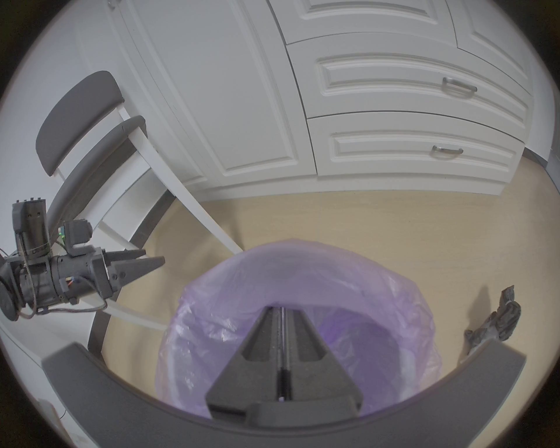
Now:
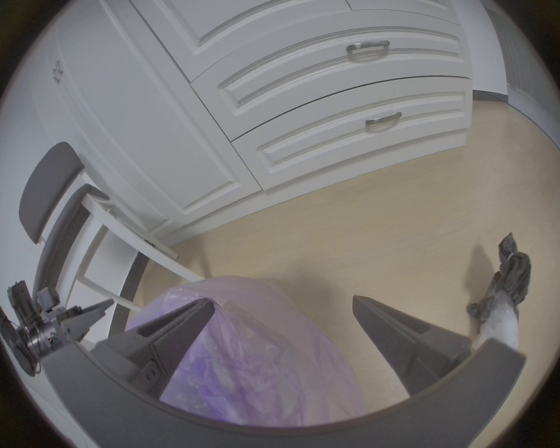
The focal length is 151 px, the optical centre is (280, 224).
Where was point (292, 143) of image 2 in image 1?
[364, 141]
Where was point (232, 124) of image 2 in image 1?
[315, 102]
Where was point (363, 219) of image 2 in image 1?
[404, 232]
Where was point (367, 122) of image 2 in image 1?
[433, 147]
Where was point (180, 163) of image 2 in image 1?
[242, 123]
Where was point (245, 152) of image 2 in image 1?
[317, 133]
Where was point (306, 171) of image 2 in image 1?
[366, 170]
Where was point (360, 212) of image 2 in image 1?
[403, 224]
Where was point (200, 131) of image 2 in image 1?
[279, 97]
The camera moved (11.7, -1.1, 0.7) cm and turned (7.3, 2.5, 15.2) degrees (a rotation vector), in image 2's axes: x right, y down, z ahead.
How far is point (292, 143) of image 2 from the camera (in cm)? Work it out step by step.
In image 1: (364, 141)
Lens distortion: too large to triangulate
Depth by eye ≈ 36.8 cm
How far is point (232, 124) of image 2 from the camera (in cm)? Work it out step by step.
In image 1: (315, 102)
Lens distortion: too large to triangulate
Depth by eye ≈ 32.8 cm
